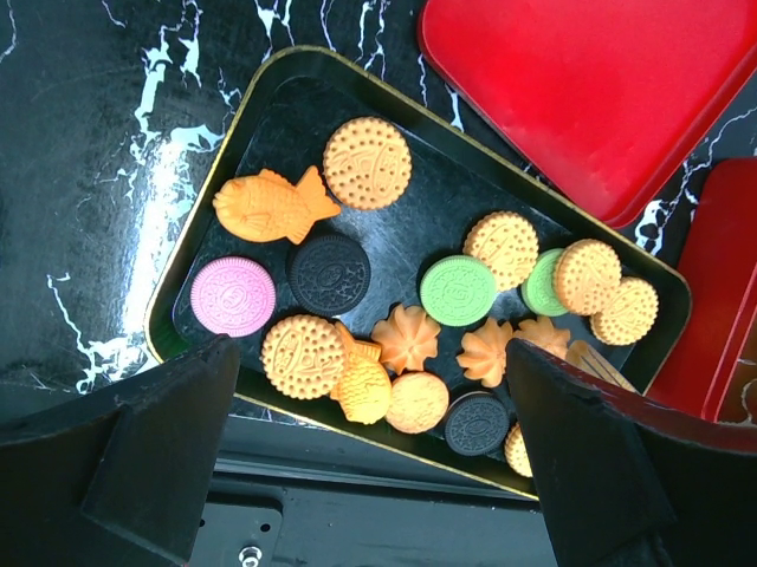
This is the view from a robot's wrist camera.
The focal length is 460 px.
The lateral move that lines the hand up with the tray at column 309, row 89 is 3.6 cm to the left.
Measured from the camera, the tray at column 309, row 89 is 23.7 cm away.
